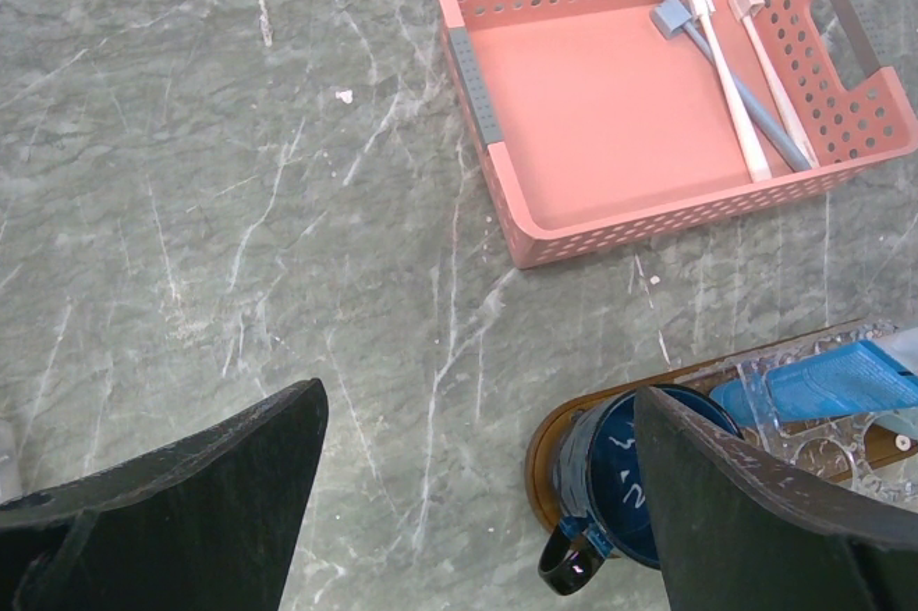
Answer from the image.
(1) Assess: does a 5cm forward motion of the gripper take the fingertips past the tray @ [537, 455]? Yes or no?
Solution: No
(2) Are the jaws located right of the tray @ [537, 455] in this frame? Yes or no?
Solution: No
